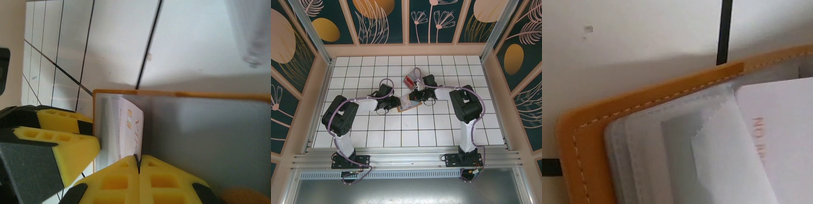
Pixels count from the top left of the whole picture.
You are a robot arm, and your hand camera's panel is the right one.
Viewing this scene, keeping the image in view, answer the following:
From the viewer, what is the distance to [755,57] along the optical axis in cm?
11.7

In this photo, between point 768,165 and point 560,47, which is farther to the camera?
point 768,165

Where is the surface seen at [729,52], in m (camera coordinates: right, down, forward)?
(0.015, -0.014, 0.113)

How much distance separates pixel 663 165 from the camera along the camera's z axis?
0.285 feet

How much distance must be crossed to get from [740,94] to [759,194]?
1.08 inches

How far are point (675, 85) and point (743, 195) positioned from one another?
0.03 m

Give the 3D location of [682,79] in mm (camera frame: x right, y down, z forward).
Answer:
(1, -5, 97)

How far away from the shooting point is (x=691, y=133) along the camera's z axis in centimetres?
9.1

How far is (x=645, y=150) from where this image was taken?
0.09 meters

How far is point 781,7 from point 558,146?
3.26 inches

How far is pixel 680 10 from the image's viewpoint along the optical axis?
10.2 centimetres

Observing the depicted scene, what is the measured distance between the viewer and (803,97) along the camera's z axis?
104 mm

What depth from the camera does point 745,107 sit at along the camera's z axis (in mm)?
99

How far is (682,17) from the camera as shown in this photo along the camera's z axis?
0.336 ft

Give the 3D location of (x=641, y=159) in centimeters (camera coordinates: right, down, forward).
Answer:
(-0.8, 1.3, 8.4)

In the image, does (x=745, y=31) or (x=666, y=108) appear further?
(x=745, y=31)

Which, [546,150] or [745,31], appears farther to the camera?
[745,31]

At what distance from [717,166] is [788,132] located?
23 mm

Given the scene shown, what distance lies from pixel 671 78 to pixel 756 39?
34mm

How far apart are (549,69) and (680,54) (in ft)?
0.12

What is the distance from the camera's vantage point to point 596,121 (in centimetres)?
8.3
